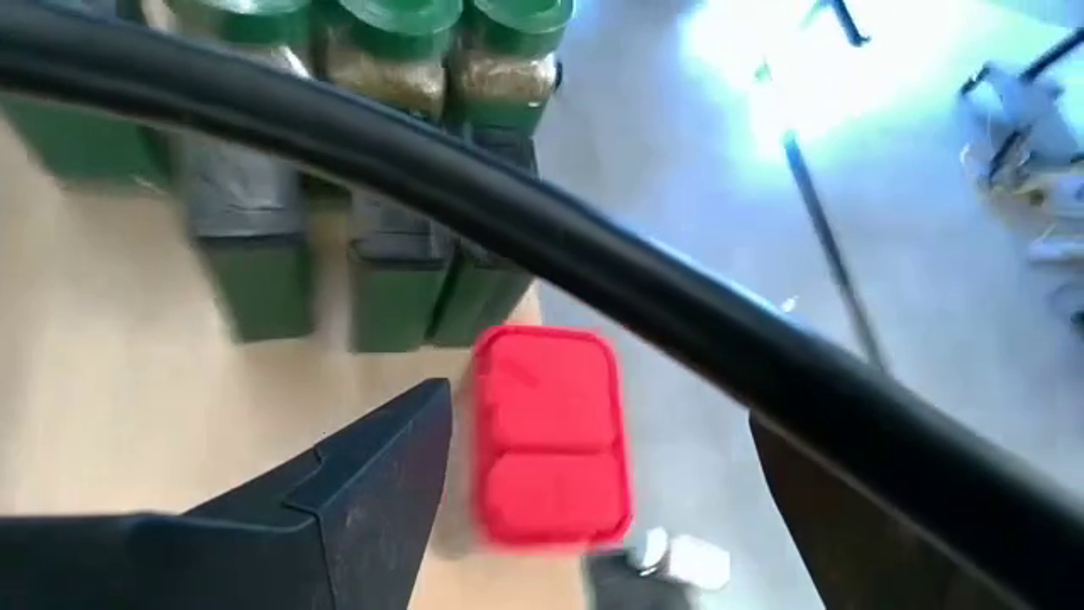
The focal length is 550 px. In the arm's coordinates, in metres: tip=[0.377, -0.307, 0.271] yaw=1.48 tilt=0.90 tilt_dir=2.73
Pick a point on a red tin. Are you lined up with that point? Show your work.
Red tin: at (551, 439)
Where the gripper would land if lowered vertically: (526, 448)
Error right in the picture ≈ 0.007 m
Error up in the picture ≈ 0.004 m
Picture right, in the arm's axes = (cos(yaw), sin(yaw)) = (cos(1.48), sin(1.48)) = (0.091, 0.996)
Picture up, in the arm's axes = (-sin(yaw), cos(yaw)) = (-0.996, 0.091)
Move = error right × picture right + error up × picture up = 0.007 × (0.091, 0.996) + 0.004 × (-0.996, 0.091) = (-0.003, 0.007) m
Target = tip + move = (0.377, -0.307) + (-0.003, 0.007) = (0.374, -0.300) m
Distance to move = √((-0.003)² + 0.007²) = 0.008 m
Lined up (within 0.02 m)? 0.008 < 0.02, so yes
